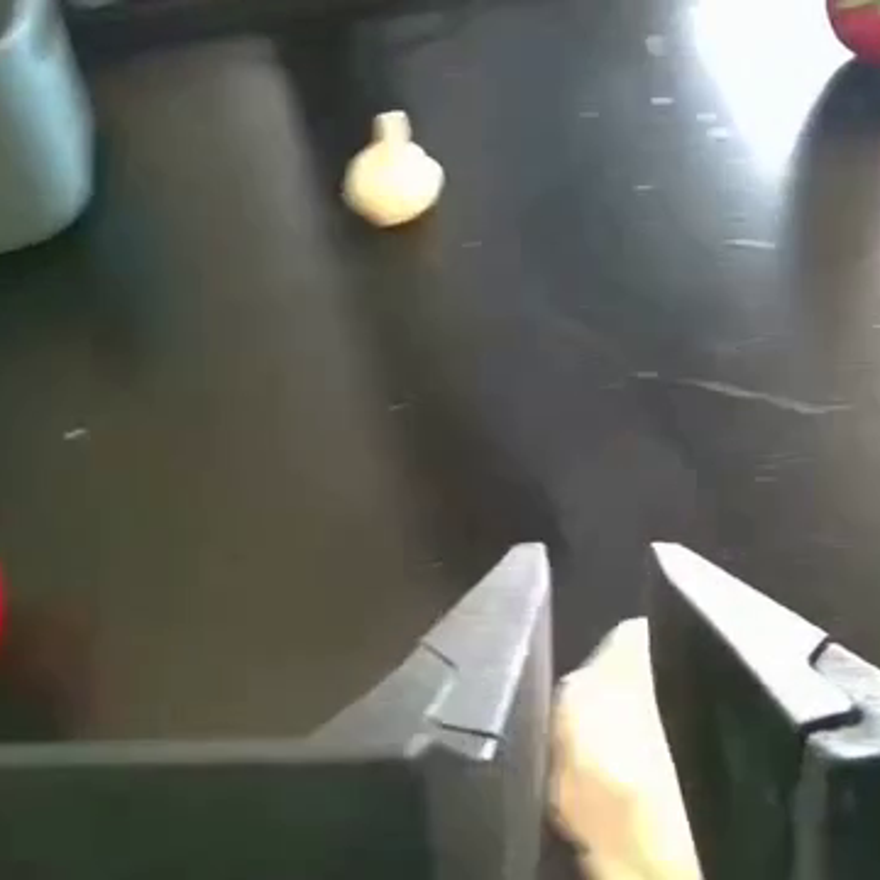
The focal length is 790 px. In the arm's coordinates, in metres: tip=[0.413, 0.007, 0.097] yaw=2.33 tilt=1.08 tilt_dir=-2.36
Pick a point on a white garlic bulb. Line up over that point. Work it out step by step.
White garlic bulb: pixel (607, 759)
Spot straight below the gripper: (605, 735)
Error right in the picture: about 0.000 m
Error up in the picture: about -0.004 m
Picture right, in the arm's axes = (cos(yaw), sin(yaw)) = (cos(2.33), sin(2.33)) = (-0.688, 0.725)
Picture up, in the arm's axes = (-sin(yaw), cos(yaw)) = (-0.725, -0.688)
Move = error right * picture right + error up * picture up = 0.000 * (-0.688, 0.725) + (-0.004) * (-0.725, -0.688) = (0.003, 0.003) m
New position = tip + move = (0.413, 0.007) + (0.003, 0.003) = (0.416, 0.010) m
Length of the move = sqrt(0.003^2 + 0.003^2) = 0.004 m
Already lined up (within 0.02 m)? 0.004 < 0.02, so yes
